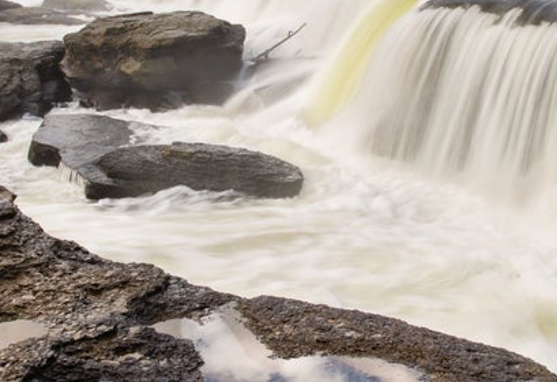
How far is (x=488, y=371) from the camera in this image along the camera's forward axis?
287 cm

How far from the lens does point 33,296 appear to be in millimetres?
3460

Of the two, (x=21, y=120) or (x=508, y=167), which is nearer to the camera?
(x=508, y=167)

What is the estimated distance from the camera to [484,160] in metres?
7.83

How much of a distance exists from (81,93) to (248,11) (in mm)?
6306

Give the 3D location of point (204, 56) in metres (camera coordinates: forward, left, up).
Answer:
(11.31, 1.07, 2.01)

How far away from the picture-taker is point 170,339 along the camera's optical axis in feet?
10.3

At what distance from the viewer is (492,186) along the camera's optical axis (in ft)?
24.9

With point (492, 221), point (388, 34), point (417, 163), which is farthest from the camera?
point (388, 34)

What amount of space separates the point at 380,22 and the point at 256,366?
930 cm

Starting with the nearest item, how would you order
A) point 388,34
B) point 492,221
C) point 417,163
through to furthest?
point 492,221 < point 417,163 < point 388,34

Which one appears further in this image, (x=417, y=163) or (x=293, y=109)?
(x=293, y=109)

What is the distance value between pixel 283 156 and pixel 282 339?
19.7ft

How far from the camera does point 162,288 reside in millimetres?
3531

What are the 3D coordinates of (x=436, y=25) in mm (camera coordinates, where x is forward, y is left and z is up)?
(9529, -2069, 2170)

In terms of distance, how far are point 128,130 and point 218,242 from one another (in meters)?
3.13

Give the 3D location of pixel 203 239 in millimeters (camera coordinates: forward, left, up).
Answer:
(6327, 583, -379)

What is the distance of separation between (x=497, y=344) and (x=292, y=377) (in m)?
2.16

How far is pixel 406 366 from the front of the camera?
2921mm

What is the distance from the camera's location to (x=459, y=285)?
5.46m

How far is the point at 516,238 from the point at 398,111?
301cm

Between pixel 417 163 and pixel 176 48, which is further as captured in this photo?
pixel 176 48

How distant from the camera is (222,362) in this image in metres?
2.98
